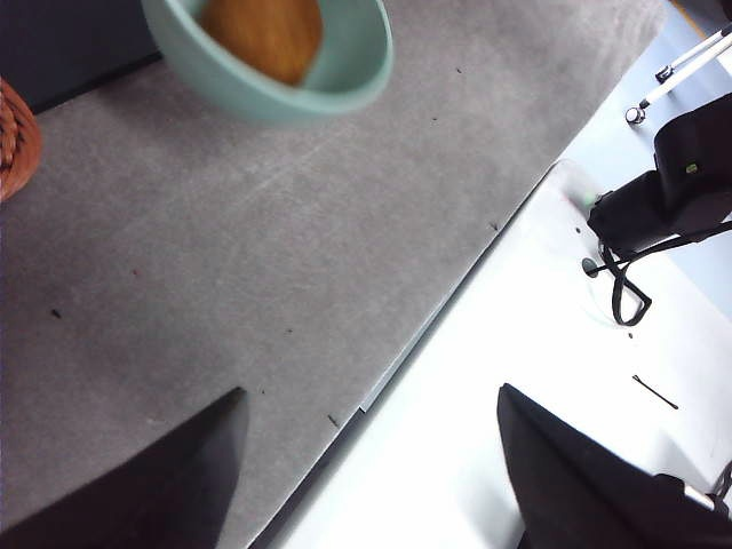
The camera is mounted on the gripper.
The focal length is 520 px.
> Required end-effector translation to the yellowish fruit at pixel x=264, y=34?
Left by 5.8 cm, up by 9.3 cm and forward by 19.5 cm
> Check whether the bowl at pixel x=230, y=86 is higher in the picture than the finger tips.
Yes
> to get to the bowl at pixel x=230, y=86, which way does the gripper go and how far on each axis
Left by 6.9 cm, up by 6.8 cm and forward by 15.5 cm
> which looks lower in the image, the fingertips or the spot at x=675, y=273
The fingertips
